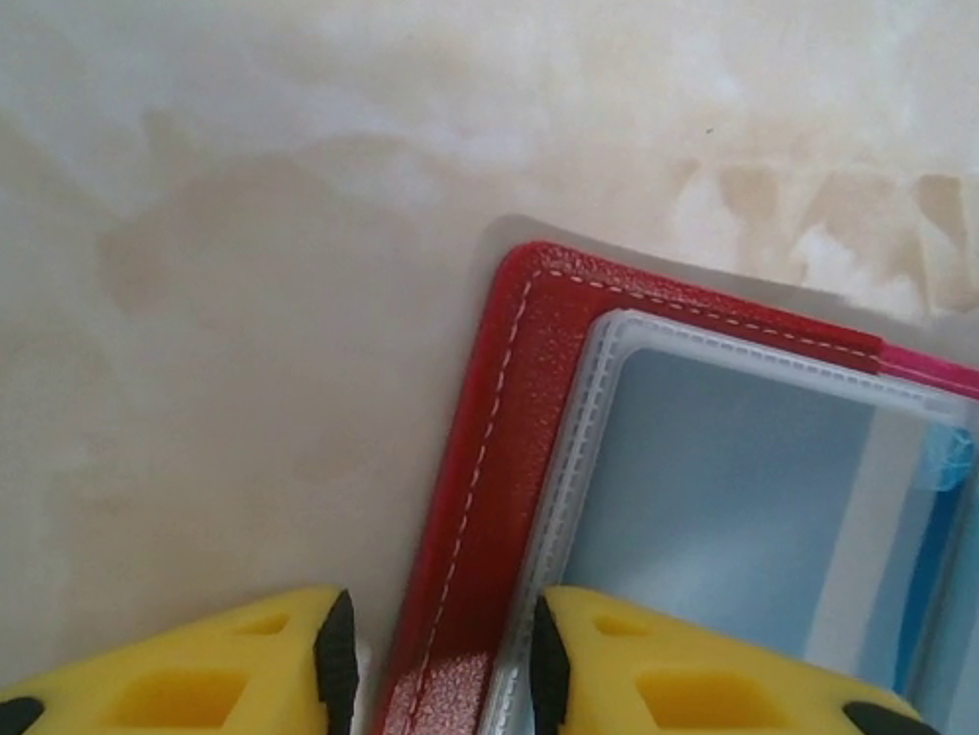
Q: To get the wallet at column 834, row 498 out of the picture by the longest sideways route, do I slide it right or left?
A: left
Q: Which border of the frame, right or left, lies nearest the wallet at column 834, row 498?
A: right
